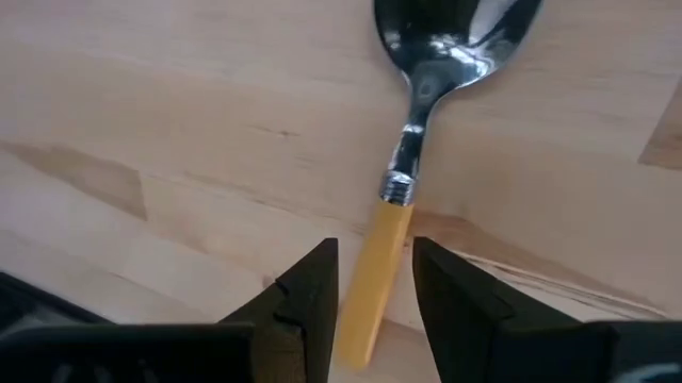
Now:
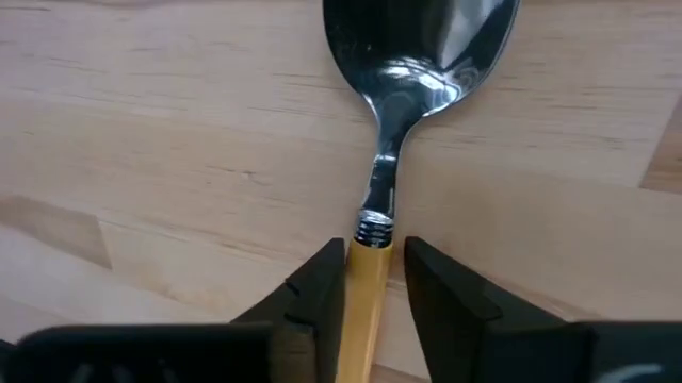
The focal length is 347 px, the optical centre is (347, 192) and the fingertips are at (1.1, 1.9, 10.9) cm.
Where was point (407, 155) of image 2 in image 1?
[435, 124]
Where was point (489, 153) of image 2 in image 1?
[509, 126]
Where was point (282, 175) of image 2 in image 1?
[317, 137]
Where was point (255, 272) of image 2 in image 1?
[282, 227]
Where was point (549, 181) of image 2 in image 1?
[561, 153]
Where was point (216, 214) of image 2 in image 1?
[252, 171]
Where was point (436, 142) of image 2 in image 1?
[462, 113]
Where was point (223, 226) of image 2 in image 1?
[257, 183]
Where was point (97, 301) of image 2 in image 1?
[128, 250]
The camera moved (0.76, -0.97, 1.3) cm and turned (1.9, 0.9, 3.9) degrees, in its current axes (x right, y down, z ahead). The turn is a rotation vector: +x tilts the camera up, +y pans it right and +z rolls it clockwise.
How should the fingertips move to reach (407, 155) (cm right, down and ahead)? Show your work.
Same point in image 1: (435, 124)
Lens distortion: small
Corrected for the turn = (435, 124) rotated by (-1.9, -0.9, -3.9) degrees = (424, 131)
Disparity in y = 131 - 155 = -24 px
Pixels from centre = 131 - 192 = -61 px
Depth = (focal length · move down - pixels from centre · move ahead) / disparity = (347 · (-0.97) - (-61) · 1.3) / (-24) = (-336.59 - (-79.3)) / (-24) = -257.29 / (-24) = 10.7 cm
Right of the camera = (x - centre x) · depth / focal length = (407 - 347) · 10.7 / 347 = 1.9 cm
Down from the camera = (y - centre y) · depth / focal length = (155 - 192) · 10.7 / 347 = -1.1 cm
From the fingertips = (right, down, depth) - fingertips = (1.9, -1.1, 10.7) - (1.1, 1.9, 10.9) = (0.8, -3.0, -0.2) cm
Between the fingers? no
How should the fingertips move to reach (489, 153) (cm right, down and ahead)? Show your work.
Same point in image 1: (509, 126)
Lens distortion: small
Corrected for the turn = (509, 126) rotated by (-1.9, -0.9, -3.9) degrees = (497, 128)
Disparity in y = 128 - 153 = -25 px
Pixels from centre = 128 - 192 = -64 px
Depth = (focal length · move down - pixels from centre · move ahead) / disparity = (347 · (-0.97) - (-64) · 1.3) / (-25) = (-336.59 - (-83.2)) / (-25) = -253.39 / (-25) = 10.1 cm
Right of the camera = (x - centre x) · depth / focal length = (489 - 347) · 10.1 / 347 = 4.1 cm
Down from the camera = (y - centre y) · depth / focal length = (153 - 192) · 10.1 / 347 = -1.1 cm
From the fingertips = (right, down, depth) - fingertips = (4.1, -1.1, 10.1) - (1.1, 1.9, 10.9) = (3.0, -3.0, -0.8) cm
Between the fingers? no
